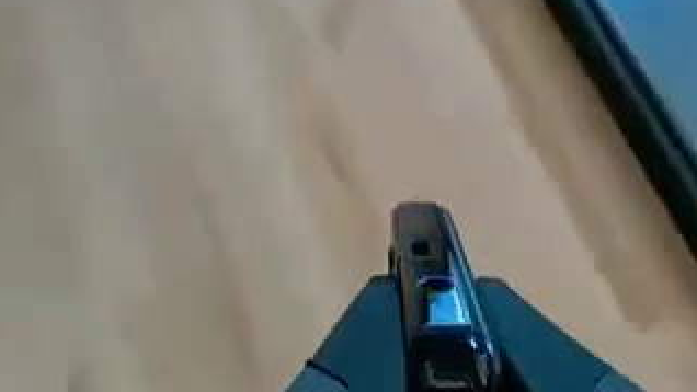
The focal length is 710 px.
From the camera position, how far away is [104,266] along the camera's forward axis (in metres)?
0.302

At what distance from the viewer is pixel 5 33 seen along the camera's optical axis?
13.71 inches

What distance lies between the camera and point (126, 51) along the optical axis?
355 millimetres

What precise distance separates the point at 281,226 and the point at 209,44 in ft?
0.357

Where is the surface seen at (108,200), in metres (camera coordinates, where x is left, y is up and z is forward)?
(0.105, -0.002, 0.316)

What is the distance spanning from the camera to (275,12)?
384 mm

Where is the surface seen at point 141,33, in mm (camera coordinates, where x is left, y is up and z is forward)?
(104, 82, 362)

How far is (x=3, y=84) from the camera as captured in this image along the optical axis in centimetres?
33.5

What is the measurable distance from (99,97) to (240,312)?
0.413ft

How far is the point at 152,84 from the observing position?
0.349 meters

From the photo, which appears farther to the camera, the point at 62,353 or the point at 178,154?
the point at 178,154

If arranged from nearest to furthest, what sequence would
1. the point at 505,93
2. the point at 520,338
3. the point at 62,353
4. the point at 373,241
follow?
the point at 520,338, the point at 62,353, the point at 373,241, the point at 505,93

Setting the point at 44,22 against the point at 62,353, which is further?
the point at 44,22

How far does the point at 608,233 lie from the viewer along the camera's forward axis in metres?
0.352

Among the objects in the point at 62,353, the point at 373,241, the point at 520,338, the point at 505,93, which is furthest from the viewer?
the point at 505,93

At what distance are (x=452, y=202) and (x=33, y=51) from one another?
21.4cm

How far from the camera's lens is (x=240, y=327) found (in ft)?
0.977

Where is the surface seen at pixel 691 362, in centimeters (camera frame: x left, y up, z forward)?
(-16.2, -7.9, 32.5)

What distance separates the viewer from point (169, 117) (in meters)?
0.341

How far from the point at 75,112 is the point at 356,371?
0.295 meters

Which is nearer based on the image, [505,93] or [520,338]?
[520,338]

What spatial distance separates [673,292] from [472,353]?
30.2 centimetres

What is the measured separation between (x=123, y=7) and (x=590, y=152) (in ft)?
0.840
